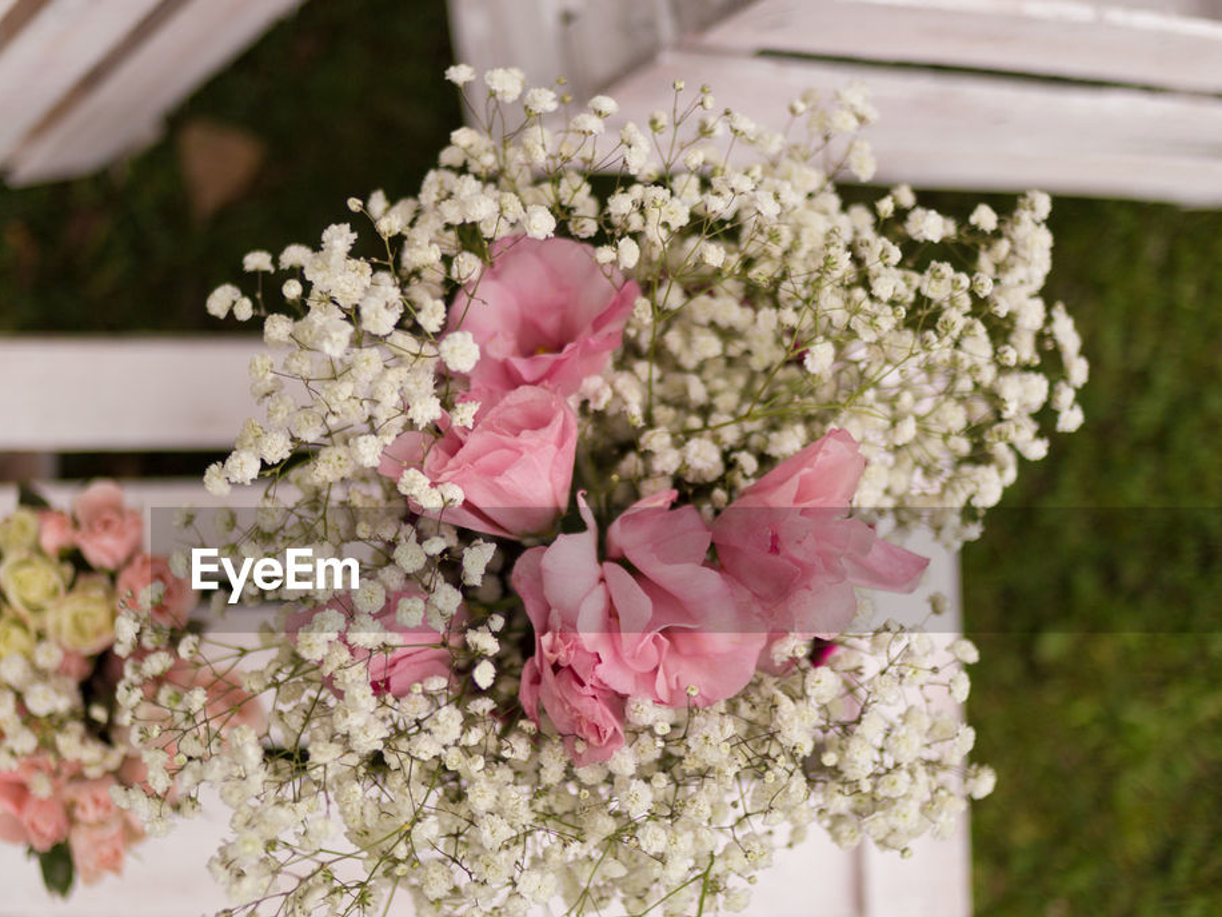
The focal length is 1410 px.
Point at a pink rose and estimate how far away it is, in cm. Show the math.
Location: (630, 625)
Edge pixels: (534, 717), (707, 546)
Span in pixels = √((707 − 534)² + (717 − 546)²) = 243 px
Physical span ≈ 7.7 cm
Depth = focal length × physical span ÷ span in pixels = 1410 × 7.7 ÷ 243 = 44.7 cm
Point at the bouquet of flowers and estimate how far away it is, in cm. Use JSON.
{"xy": [599, 546], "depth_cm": 50.1}
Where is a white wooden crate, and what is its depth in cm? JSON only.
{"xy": [144, 414], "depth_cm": 70.8}
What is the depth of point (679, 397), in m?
0.526
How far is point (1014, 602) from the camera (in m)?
0.939
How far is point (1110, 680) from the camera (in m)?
0.942
